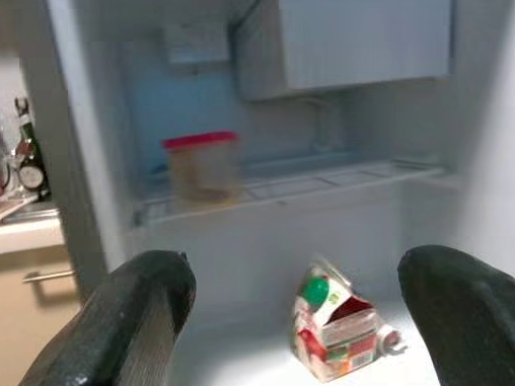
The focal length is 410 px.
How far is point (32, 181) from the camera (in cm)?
101.0
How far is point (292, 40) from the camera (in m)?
0.384
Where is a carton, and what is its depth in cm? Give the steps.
Pixel: (335, 325)
Edge pixels: (296, 292), (366, 365)
Apparent size = sqrt((366 - 296)^2 + (365 - 292)^2) = 101 px
True size: about 11.0 cm
Depth = focal length * true size / apparent size = 410 * 11.0 / 101 = 44.7 cm
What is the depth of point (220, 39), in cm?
53.1
